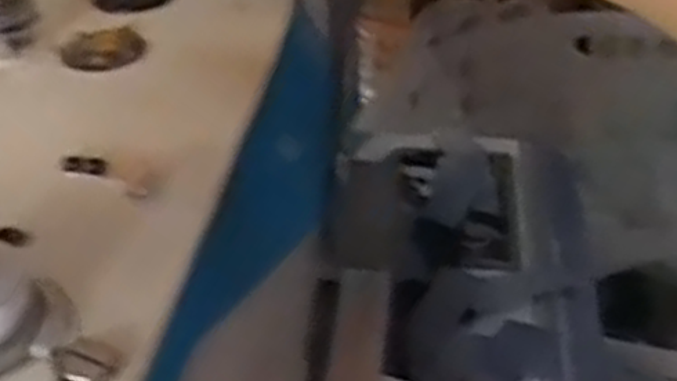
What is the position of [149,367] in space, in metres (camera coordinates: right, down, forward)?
(-0.039, 0.037, 0.214)

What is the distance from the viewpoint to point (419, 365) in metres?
0.508

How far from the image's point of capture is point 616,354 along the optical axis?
0.709 m

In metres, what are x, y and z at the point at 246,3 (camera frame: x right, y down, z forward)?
(-0.030, -0.060, 0.336)

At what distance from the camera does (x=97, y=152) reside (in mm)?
262

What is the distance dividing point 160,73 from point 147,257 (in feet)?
0.264

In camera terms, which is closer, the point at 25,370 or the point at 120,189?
the point at 25,370

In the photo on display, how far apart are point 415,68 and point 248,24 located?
704 mm

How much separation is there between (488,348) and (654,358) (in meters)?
0.234

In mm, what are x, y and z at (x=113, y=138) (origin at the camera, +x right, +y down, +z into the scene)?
(-58, -14, 267)

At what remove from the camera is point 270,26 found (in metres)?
0.327

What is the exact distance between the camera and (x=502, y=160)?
0.664m

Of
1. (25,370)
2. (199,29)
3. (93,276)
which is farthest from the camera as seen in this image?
(199,29)

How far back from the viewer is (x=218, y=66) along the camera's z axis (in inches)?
12.05

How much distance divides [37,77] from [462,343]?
0.286m

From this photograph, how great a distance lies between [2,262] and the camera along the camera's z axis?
0.684 ft

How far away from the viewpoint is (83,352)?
209 millimetres

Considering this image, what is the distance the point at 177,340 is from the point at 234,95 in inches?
3.55

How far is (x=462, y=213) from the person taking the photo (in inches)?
23.97

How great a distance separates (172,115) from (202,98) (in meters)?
0.012

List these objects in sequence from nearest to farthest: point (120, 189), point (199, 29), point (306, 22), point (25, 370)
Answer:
point (25, 370), point (120, 189), point (199, 29), point (306, 22)

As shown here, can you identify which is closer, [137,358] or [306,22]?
[137,358]

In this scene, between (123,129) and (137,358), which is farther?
(123,129)
